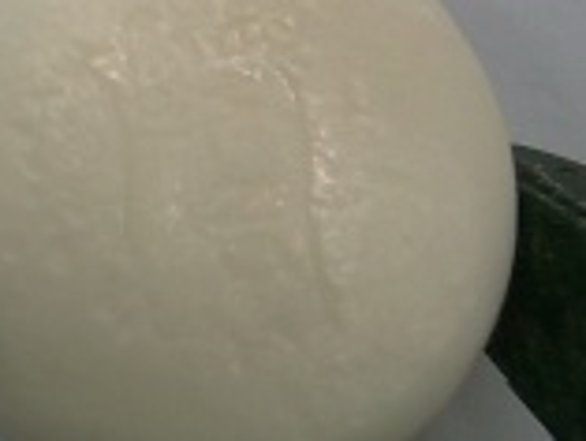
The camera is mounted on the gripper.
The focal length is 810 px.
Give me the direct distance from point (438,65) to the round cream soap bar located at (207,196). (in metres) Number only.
0.024

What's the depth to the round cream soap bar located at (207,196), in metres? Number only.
0.067

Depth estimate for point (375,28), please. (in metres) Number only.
0.073

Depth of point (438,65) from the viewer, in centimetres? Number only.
7.5

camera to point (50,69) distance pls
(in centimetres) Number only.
7.7

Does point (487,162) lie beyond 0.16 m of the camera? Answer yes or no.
no

